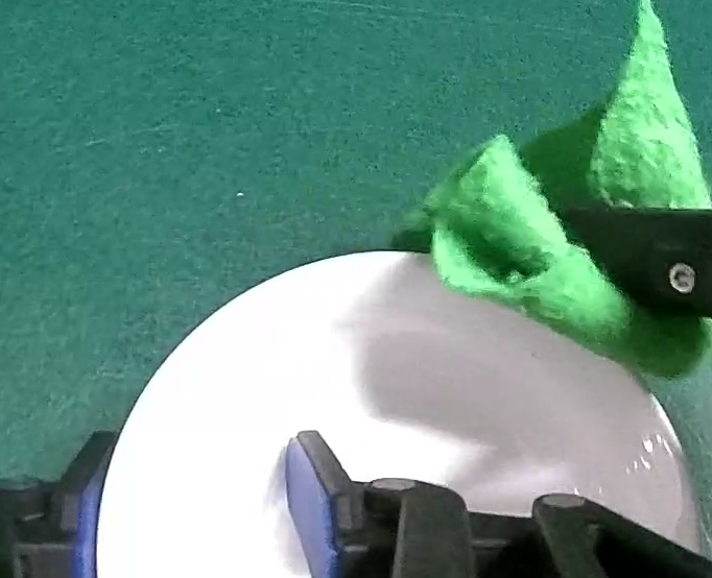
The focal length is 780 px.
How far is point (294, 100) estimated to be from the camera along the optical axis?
247mm

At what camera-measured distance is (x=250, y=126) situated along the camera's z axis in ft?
0.778

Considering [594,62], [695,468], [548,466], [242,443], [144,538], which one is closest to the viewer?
[144,538]

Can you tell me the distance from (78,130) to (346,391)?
12.9 cm

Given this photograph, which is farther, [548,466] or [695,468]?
[695,468]

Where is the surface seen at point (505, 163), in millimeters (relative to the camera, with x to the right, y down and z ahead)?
(27, -22, 137)

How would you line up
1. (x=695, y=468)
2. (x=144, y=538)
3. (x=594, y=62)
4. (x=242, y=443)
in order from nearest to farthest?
1. (x=144, y=538)
2. (x=242, y=443)
3. (x=695, y=468)
4. (x=594, y=62)

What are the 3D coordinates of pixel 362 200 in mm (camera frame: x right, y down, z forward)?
(2, -26, 233)

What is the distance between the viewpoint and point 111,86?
232 millimetres

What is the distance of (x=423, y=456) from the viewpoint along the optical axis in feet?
0.508

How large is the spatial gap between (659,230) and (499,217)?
2.9cm

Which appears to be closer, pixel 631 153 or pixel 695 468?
pixel 631 153

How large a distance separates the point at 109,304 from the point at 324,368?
0.262 feet

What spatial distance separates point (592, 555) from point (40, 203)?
17.9 centimetres

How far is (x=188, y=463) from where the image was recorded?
12.2 cm

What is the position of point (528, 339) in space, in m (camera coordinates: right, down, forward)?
(0.034, 0.010, 0.151)

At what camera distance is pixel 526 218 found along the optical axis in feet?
0.448

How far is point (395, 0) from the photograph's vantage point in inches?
11.22

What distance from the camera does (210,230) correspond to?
215 mm

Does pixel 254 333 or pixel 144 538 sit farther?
pixel 254 333

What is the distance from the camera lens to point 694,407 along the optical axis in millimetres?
229

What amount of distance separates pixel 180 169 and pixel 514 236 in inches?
4.73

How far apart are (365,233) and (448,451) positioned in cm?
8.9
